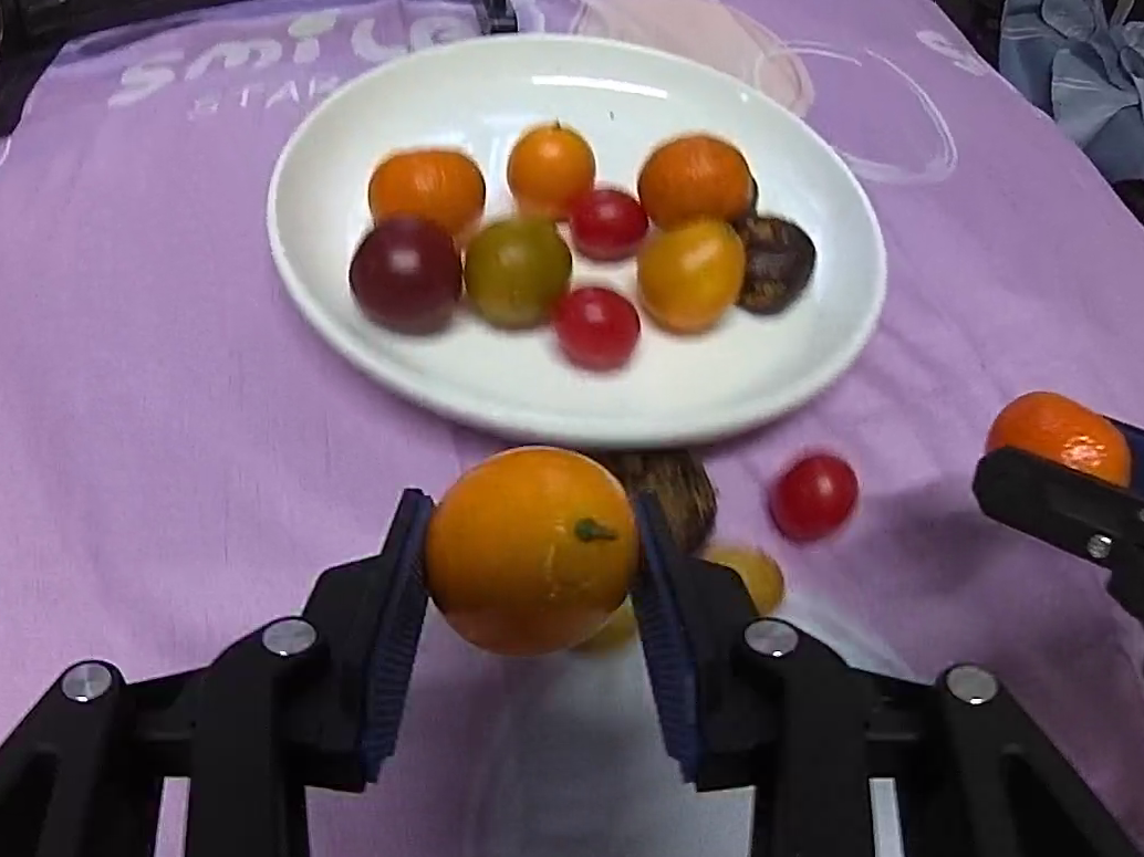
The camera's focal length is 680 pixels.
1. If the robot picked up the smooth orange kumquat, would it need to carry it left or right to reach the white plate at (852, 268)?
right
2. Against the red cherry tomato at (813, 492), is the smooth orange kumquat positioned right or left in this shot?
left
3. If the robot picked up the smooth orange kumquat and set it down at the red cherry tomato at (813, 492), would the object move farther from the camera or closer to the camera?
farther
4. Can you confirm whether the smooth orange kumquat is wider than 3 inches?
No.
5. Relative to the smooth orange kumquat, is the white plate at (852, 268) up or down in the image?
up
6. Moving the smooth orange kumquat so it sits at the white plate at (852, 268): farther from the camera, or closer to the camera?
farther
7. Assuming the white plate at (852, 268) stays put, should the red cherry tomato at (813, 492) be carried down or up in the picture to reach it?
up
